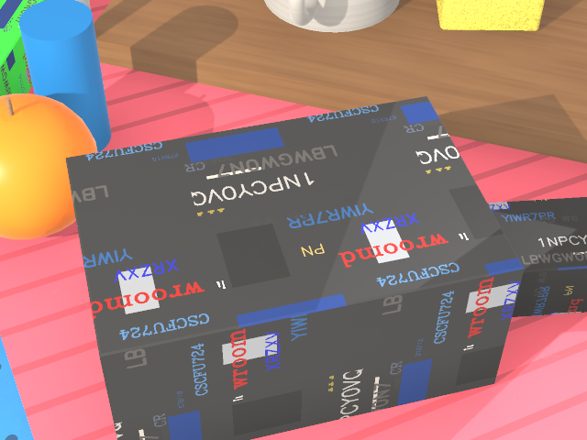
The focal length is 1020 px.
| nearer of the cylinder located at (67,60) and the box located at (290,273) | the box |
| the spot at pixel (188,21) farther than the spot at pixel (125,178) by | 19.7 centimeters |
| the spot at pixel (188,135) z-depth | 60.7 centimeters |
| the spot at pixel (181,197) depth | 45.1 centimeters |
